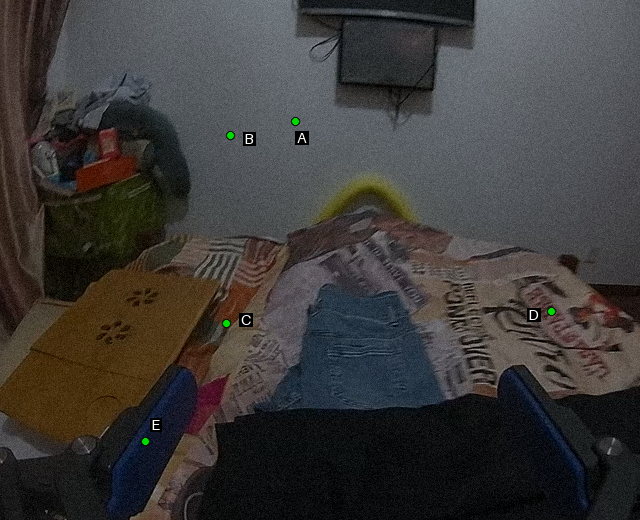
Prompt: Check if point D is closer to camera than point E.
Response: no

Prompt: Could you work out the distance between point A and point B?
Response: ~30.3 cm

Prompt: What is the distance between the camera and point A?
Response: ~150.9 cm

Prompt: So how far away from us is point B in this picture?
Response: ~155.4 cm

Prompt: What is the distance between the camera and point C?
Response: ~83.9 cm

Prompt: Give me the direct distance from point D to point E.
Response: ~72.9 cm

